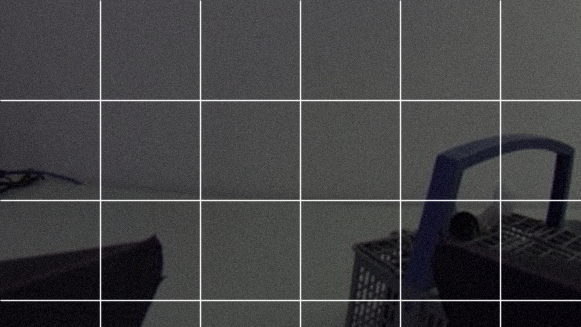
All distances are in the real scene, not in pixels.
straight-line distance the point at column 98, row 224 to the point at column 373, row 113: 51.7 cm.
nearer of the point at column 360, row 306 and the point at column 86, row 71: The point at column 360, row 306.
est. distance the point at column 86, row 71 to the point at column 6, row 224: 32.5 cm.
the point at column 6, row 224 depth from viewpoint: 54.9 cm.
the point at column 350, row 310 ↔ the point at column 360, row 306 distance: 1.3 cm.
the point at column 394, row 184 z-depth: 83.0 cm.
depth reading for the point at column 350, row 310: 33.7 cm.
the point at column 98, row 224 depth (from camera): 60.5 cm.
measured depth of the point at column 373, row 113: 79.2 cm.
